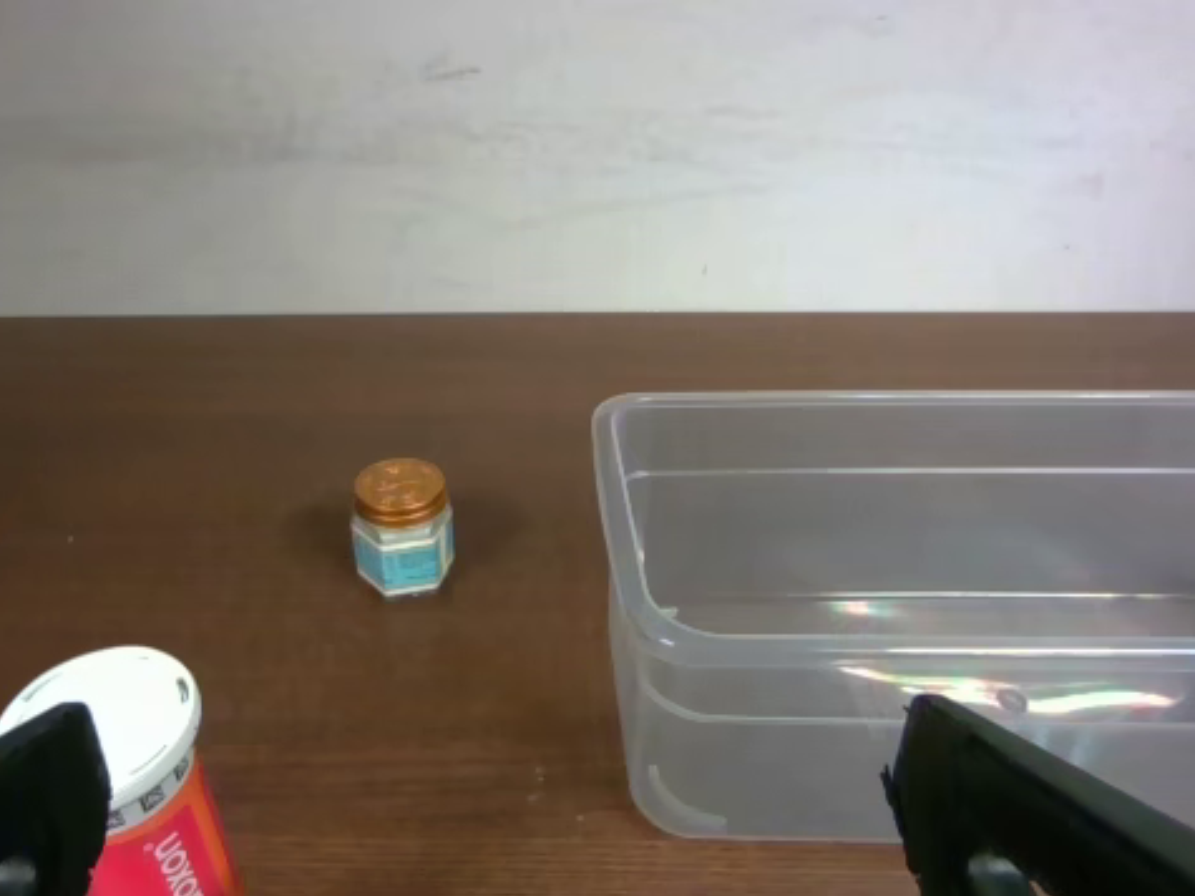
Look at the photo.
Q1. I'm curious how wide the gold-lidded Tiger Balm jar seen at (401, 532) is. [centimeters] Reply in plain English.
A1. The width across the gold-lidded Tiger Balm jar seen at (401, 532) works out to 4.1 centimeters.

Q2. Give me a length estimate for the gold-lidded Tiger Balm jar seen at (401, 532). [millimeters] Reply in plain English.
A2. The overall length of the gold-lidded Tiger Balm jar seen at (401, 532) works out to 59 millimeters.

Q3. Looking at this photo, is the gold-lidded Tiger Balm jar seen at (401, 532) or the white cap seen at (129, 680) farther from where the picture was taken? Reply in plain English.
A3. Of the gold-lidded Tiger Balm jar seen at (401, 532) and the white cap seen at (129, 680), the one with the larger depth is the gold-lidded Tiger Balm jar.

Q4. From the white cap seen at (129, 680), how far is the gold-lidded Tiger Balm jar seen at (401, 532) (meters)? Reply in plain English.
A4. The Euclidean distance from the white cap seen at (129, 680) to the gold-lidded Tiger Balm jar seen at (401, 532) measures 0.180 meters.

